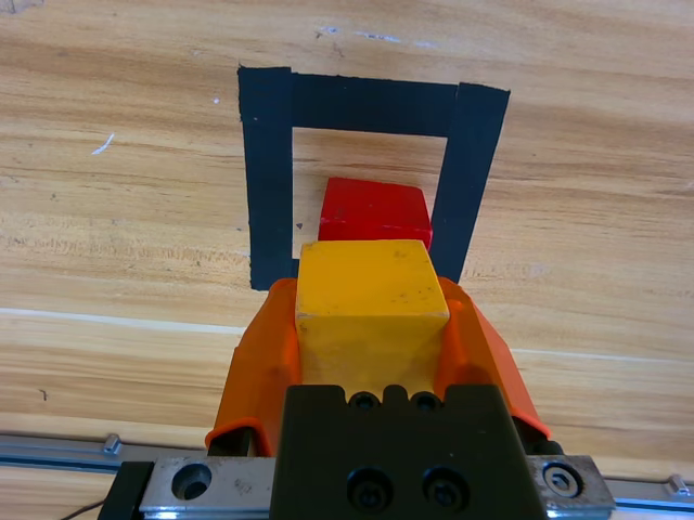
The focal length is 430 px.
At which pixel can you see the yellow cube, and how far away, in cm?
(369, 309), 11.9 cm

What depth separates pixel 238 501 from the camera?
0.240ft

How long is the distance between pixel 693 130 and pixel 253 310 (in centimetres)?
20.8

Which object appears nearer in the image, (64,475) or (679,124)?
(679,124)

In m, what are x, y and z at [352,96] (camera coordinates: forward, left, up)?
(0.162, -0.002, 0.066)

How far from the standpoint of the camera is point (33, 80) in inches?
6.40

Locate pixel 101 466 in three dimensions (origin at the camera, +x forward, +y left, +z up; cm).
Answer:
(28.4, 16.6, -13.3)

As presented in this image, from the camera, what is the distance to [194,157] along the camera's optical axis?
6.99 inches

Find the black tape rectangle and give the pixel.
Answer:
(269, 174)

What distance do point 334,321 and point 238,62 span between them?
0.346ft

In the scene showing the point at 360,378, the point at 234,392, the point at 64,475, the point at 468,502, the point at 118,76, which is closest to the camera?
the point at 468,502

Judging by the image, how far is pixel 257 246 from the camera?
0.200 meters

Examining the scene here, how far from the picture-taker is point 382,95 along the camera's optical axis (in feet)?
0.530

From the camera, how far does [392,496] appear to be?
64mm

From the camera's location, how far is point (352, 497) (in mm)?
66

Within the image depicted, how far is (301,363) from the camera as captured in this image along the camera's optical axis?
127mm

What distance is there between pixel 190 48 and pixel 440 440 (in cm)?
15.6

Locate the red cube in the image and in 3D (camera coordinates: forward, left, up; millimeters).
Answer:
(374, 211), at (156, -10, 21)

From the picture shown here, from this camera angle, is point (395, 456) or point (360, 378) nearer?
point (395, 456)

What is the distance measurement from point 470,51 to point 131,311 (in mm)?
203
